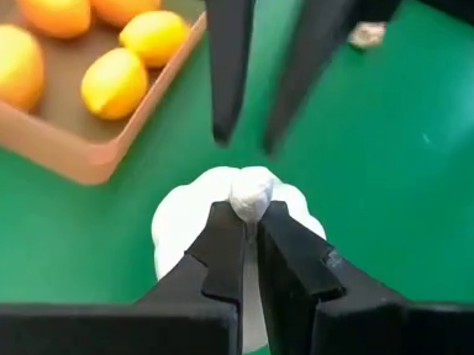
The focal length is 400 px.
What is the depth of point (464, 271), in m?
0.361
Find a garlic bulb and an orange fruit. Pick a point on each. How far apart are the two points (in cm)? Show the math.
Garlic bulb: pixel (248, 186), depth ≈ 9.9 cm
Orange fruit: pixel (53, 4), depth ≈ 35.0 cm
Gap in the image plane ≈ 20.6 cm
Depth gap = 35.0 - 9.9 = 25.1 cm
Distance = √(gap in the image plane² + depth gap²) = √(20.6² + 25.1²) = 32.5 cm
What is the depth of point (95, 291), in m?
0.270
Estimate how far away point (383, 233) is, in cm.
36.1
